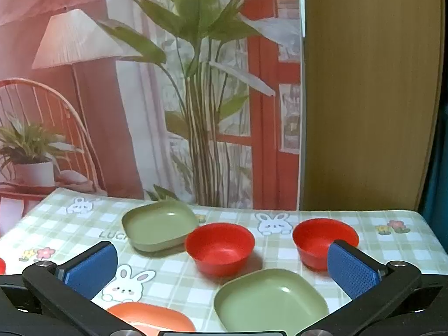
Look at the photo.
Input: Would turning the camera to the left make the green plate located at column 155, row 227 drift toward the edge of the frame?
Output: no
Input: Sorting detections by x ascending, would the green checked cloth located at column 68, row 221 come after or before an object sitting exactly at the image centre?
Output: before
